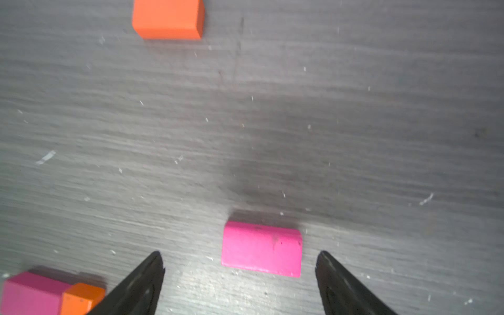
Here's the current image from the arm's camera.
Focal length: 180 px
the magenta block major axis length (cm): 6
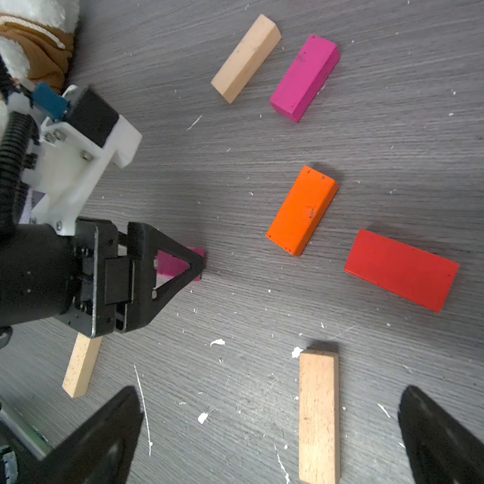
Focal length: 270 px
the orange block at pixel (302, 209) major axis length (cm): 6
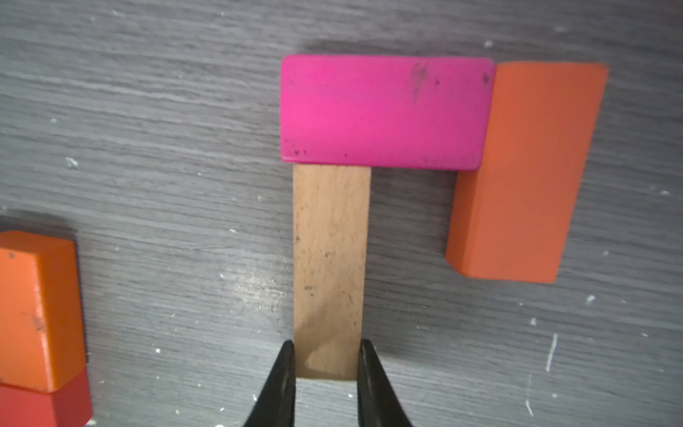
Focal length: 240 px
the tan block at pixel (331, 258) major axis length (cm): 7
